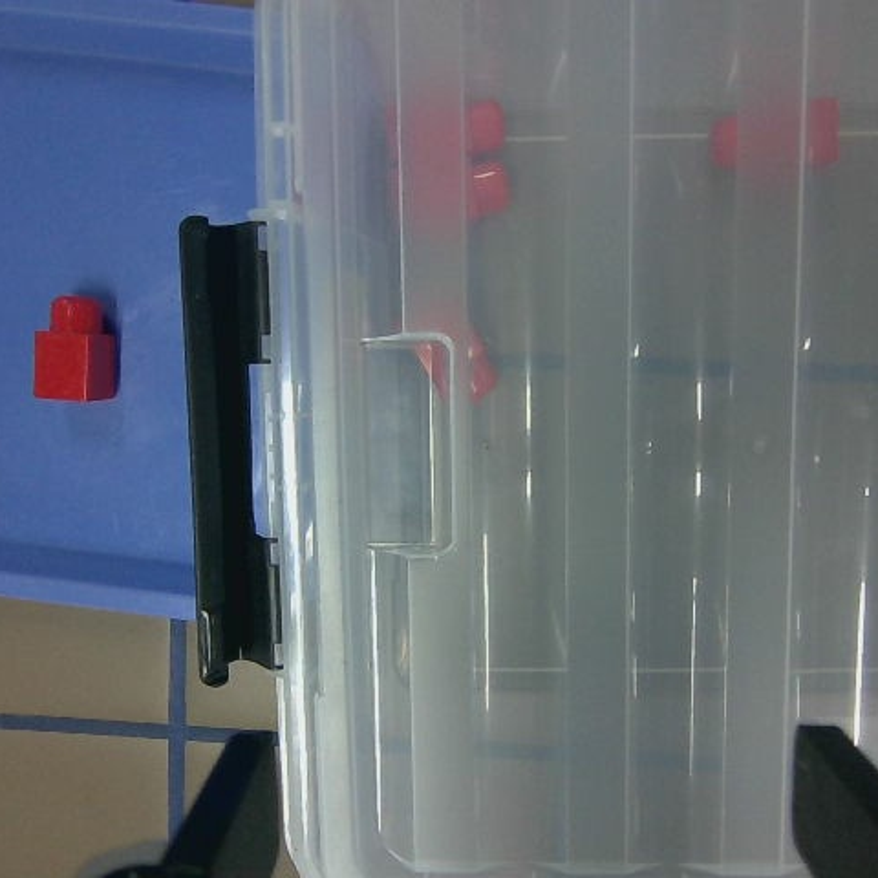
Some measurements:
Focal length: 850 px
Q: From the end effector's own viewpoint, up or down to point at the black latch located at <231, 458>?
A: up
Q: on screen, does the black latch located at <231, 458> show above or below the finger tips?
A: above
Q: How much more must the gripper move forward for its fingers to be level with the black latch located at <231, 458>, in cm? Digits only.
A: 16.5
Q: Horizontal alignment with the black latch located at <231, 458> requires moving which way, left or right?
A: left
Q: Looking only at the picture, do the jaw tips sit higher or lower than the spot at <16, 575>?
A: lower
